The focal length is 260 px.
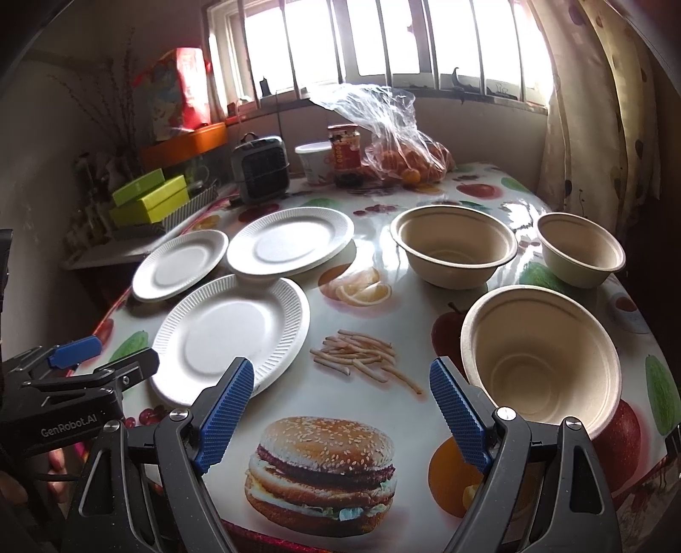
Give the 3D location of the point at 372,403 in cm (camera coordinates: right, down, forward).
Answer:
(2.3, 7.9, 17.0)

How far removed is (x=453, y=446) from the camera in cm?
13.3

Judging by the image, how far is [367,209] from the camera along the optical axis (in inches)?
16.49

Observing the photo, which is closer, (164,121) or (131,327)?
(131,327)

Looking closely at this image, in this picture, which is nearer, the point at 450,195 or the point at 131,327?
the point at 131,327

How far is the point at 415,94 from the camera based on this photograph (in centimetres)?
57.3

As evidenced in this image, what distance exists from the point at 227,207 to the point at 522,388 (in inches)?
24.16

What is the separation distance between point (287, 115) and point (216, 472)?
86.2 centimetres

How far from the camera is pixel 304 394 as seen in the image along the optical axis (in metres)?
0.181

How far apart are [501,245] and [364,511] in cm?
26.1

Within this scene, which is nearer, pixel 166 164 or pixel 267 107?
pixel 166 164

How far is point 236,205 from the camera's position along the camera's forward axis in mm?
538

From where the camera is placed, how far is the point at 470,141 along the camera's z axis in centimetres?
60.5

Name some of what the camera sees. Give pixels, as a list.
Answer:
- curtain [604, 127]

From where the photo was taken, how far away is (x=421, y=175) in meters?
0.482

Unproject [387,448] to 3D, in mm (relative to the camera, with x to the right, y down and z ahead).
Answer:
(30, 100, 141)

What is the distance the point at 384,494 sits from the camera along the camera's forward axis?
0.117 meters

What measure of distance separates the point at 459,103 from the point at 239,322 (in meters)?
0.772
